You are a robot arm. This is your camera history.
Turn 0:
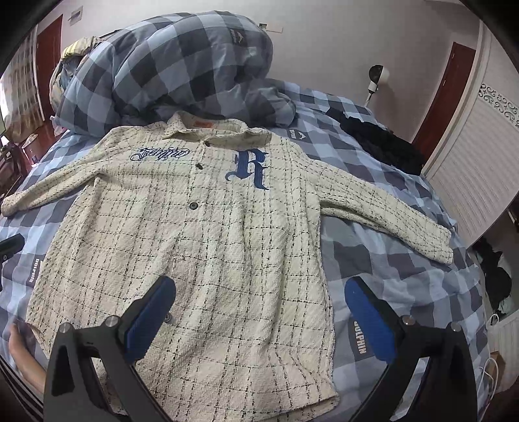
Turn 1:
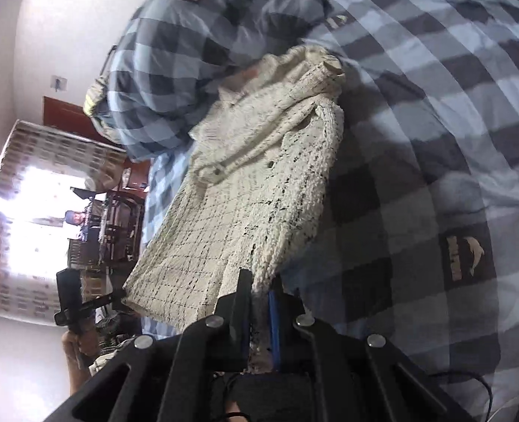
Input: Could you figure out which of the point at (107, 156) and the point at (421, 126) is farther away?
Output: The point at (107, 156).
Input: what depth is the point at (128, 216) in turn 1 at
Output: 243.7 cm.
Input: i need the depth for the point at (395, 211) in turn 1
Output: 17.8 cm.
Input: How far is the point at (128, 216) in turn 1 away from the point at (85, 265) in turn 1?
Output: 85.2 cm.
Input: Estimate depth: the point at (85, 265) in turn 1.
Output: 217.6 cm.
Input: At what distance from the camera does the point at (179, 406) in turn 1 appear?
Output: 4.0 cm.
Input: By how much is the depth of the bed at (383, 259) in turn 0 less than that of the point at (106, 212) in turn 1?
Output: 193.9 cm.
